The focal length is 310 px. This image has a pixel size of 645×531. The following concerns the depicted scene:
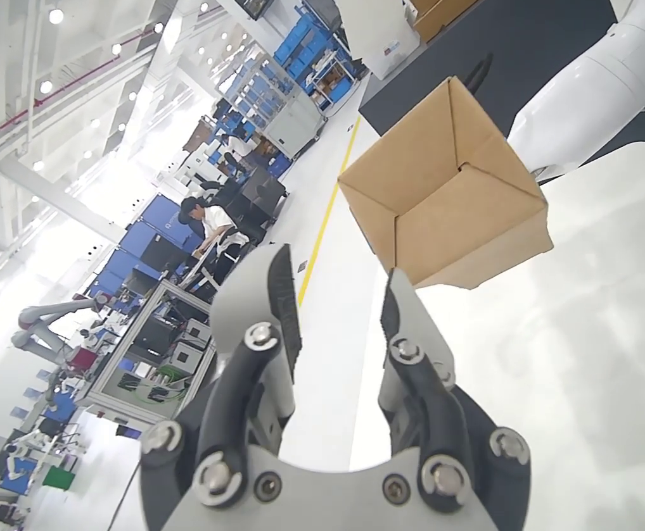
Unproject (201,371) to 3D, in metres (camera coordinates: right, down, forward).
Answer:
(-1.188, 1.041, 2.936)

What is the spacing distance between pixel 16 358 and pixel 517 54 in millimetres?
9223

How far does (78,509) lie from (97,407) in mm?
2956

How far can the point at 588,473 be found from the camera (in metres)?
0.29

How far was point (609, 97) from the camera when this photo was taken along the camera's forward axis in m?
0.27

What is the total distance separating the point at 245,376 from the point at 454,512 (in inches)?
2.14

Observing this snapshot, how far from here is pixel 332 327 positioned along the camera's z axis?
2.02 meters

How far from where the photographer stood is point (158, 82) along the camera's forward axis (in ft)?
22.64

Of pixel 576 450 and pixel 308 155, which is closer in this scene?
pixel 576 450

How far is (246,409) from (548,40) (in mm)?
1196

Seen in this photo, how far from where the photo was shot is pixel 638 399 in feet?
0.98

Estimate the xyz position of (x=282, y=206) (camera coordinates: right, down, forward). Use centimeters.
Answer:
(-65.2, -98.3, 507.9)

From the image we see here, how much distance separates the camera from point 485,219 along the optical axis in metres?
0.15

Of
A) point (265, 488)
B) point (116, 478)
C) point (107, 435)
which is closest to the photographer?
point (265, 488)

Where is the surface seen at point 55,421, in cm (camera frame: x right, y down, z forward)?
(-552.5, 320.1, 592.3)

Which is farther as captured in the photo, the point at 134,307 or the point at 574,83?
the point at 134,307

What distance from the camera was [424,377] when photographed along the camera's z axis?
0.08 metres

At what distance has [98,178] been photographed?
6790 millimetres

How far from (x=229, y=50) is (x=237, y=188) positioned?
442.6cm

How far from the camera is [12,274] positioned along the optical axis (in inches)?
240.64

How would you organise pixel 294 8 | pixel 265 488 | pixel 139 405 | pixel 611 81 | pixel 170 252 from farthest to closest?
pixel 294 8, pixel 170 252, pixel 139 405, pixel 611 81, pixel 265 488

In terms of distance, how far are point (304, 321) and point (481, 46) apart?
193.6 cm

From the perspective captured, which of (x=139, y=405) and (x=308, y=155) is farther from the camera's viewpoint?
(x=308, y=155)
